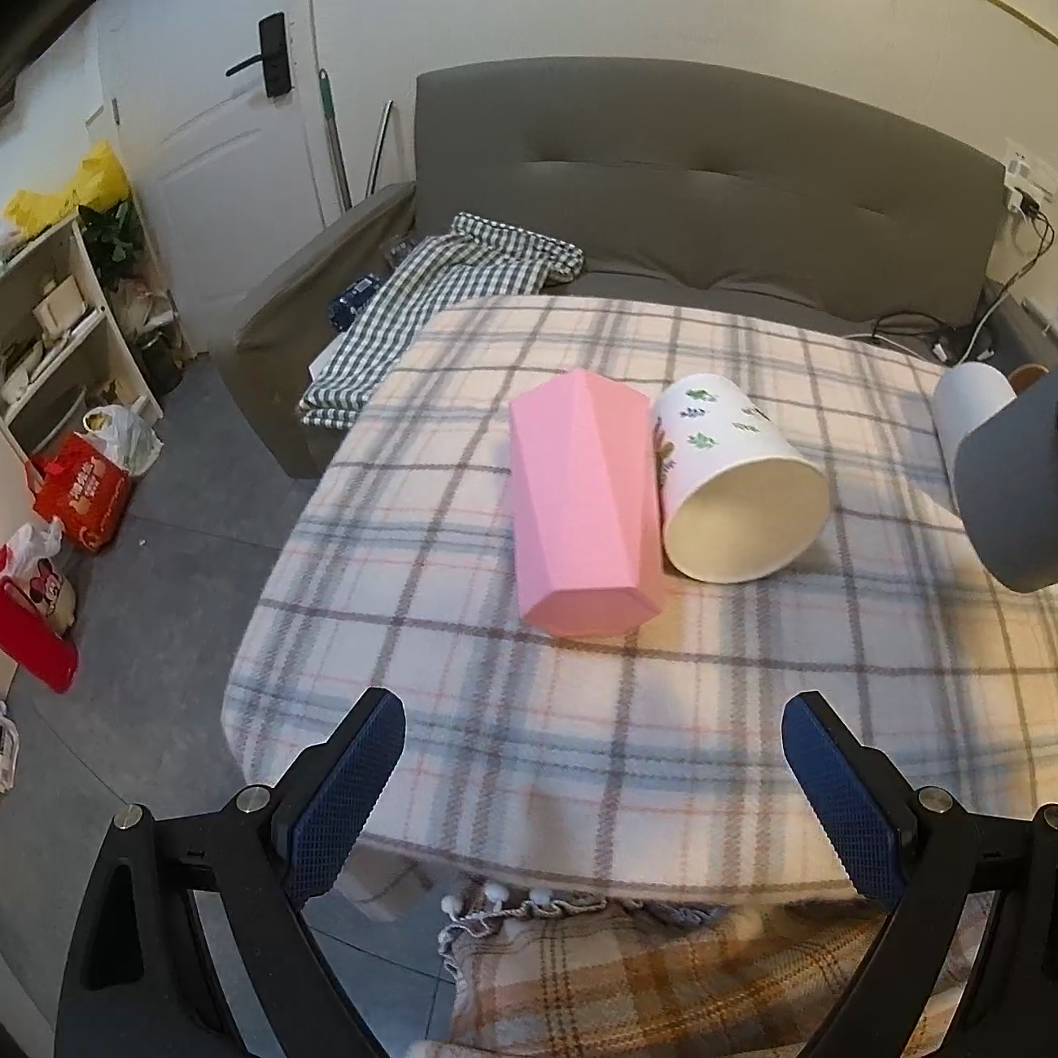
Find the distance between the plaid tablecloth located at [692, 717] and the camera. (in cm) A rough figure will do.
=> The camera is 18 centimetres from the plaid tablecloth located at [692, 717].
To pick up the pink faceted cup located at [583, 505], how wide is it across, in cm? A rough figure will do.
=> About 6 centimetres, judging by the image.
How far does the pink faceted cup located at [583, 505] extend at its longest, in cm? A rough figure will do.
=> About 11 centimetres.
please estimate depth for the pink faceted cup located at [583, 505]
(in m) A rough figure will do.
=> Around 0.17 metres.
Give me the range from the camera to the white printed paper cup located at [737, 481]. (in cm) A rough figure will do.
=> Roughly 18 centimetres from the viewpoint.
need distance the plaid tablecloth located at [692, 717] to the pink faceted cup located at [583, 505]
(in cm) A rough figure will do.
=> ~9 centimetres
